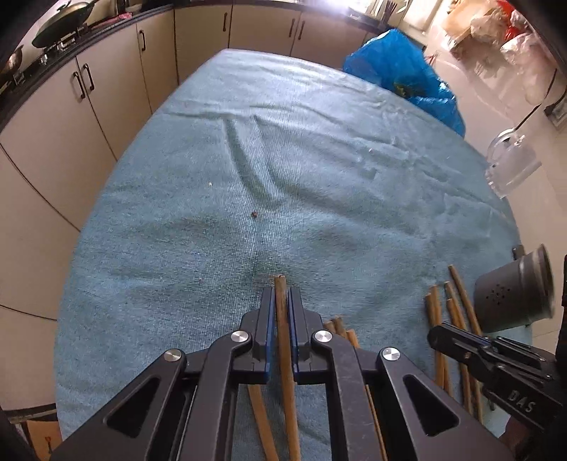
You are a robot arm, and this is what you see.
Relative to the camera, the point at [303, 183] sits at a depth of 7 in.
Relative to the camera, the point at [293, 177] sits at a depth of 7 in.
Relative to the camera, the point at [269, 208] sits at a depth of 6 in.
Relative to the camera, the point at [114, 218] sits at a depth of 5 in.
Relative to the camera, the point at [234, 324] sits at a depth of 5 in.
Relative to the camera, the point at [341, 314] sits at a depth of 5 in.
